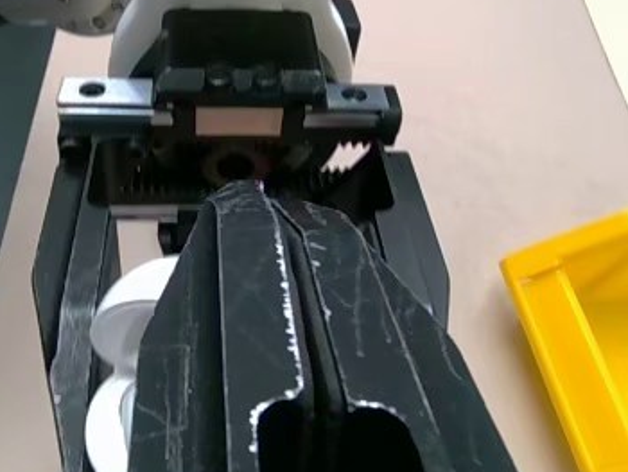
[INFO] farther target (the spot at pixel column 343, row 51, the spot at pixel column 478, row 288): The spot at pixel column 478, row 288
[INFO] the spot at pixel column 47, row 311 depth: 12 cm
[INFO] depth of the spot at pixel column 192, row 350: 6 cm
